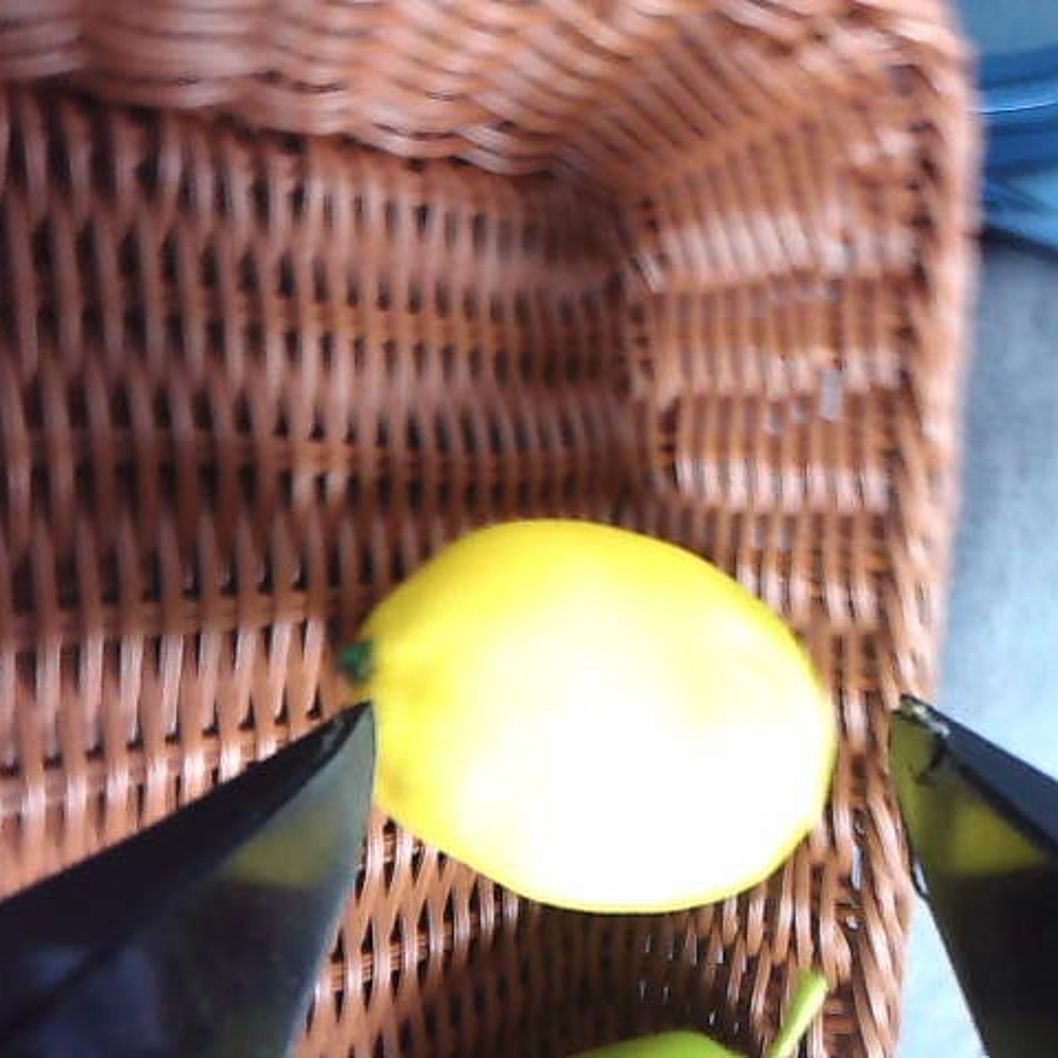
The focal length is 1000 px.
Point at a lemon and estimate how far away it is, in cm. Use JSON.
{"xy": [596, 719], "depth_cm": 13.4}
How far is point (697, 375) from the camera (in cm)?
19.9
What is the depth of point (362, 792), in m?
0.121
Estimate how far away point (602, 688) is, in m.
0.135
